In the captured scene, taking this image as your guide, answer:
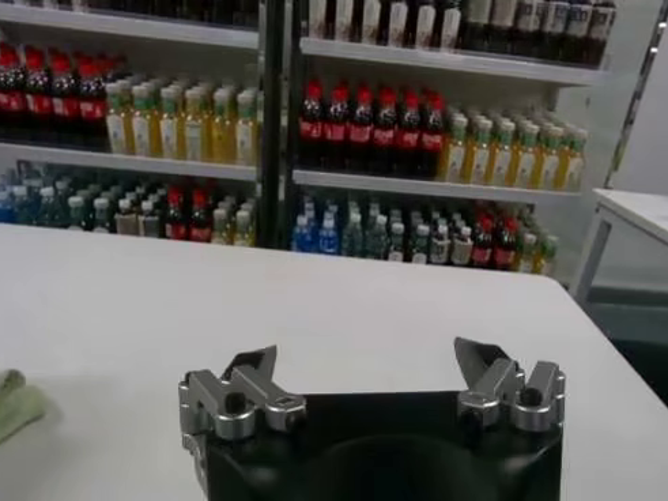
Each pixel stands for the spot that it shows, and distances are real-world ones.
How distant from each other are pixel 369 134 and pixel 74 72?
0.846 metres

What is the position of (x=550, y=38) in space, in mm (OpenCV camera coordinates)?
(608, -593, 1233)

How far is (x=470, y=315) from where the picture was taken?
54.6 centimetres

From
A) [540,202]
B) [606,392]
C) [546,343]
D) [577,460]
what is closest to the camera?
[577,460]

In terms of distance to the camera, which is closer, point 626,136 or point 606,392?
point 606,392

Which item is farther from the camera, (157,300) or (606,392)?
(157,300)

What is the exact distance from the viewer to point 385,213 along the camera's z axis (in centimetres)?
155.4

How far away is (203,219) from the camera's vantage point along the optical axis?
1410 millimetres

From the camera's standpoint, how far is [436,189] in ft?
4.421

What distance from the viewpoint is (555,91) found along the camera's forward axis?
1563mm

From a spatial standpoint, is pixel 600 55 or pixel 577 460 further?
pixel 600 55

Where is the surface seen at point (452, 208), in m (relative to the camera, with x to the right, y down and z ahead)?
(0.421, -0.147, 1.581)

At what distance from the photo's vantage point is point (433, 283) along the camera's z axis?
0.611 m

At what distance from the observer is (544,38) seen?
1.234 metres

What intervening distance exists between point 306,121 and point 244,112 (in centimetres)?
18.2

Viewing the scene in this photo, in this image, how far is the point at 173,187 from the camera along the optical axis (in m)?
1.465

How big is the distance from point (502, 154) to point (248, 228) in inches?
31.90

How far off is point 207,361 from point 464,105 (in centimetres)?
142.0

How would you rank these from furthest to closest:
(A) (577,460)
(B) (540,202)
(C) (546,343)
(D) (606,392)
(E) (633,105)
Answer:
1. (B) (540,202)
2. (E) (633,105)
3. (C) (546,343)
4. (D) (606,392)
5. (A) (577,460)

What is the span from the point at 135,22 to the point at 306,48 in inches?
17.64

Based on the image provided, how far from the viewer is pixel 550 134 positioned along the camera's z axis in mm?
1306

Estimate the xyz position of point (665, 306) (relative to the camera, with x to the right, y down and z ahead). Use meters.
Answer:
(1.756, 0.298, 2.273)

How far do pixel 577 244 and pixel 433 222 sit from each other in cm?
49.8
